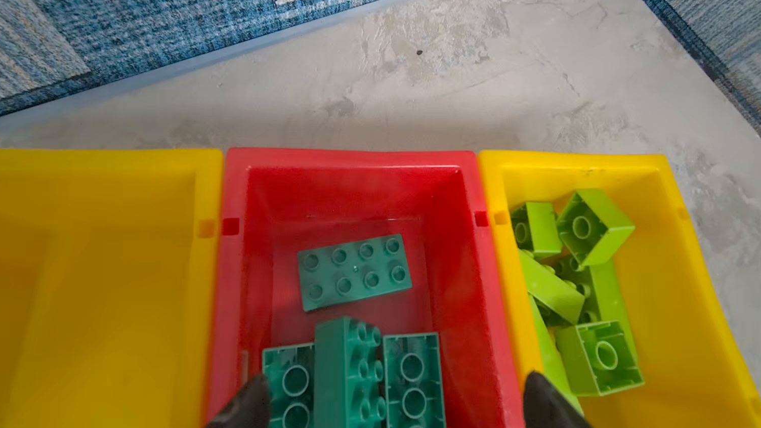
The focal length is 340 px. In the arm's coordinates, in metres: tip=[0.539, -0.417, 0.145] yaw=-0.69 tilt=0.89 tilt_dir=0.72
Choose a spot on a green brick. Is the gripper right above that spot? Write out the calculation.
Green brick: pixel (346, 400)
Spot straight below the gripper: (363, 373)
Gap right in the picture: about -0.007 m
Gap up in the picture: about -0.010 m
Picture right, in the arm's axes = (cos(yaw), sin(yaw)) = (cos(-0.69), sin(-0.69)) = (0.771, -0.637)
Picture up, in the arm's axes = (-sin(yaw), cos(yaw)) = (0.637, 0.771)
Move = gap right * picture right + gap up * picture up = -0.007 * (0.771, -0.637) + (-0.010) * (0.637, 0.771) = (-0.012, -0.003) m
Target = tip + move = (0.539, -0.417) + (-0.012, -0.003) = (0.527, -0.420) m
Distance to move = sqrt((-0.012)^2 + (-0.003)^2) = 0.012 m
Lined up (within 0.02 m)? 0.012 < 0.02, so yes
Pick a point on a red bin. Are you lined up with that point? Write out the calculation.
Red bin: pixel (349, 194)
Spot straight below the gripper: (363, 373)
Gap right in the picture: about -0.010 m
Gap up in the picture: about 0.083 m
Picture right, in the arm's axes = (cos(yaw), sin(yaw)) = (cos(-0.69), sin(-0.69)) = (0.771, -0.637)
Picture up, in the arm's axes = (-sin(yaw), cos(yaw)) = (0.637, 0.771)
Move = gap right * picture right + gap up * picture up = -0.010 * (0.771, -0.637) + 0.083 * (0.637, 0.771) = (0.045, 0.070) m
Target = tip + move = (0.539, -0.417) + (0.045, 0.070) = (0.584, -0.347) m
Distance to move = sqrt(0.045^2 + 0.070^2) = 0.083 m
Lined up (within 0.02 m)? 0.083 >= 0.02, so no
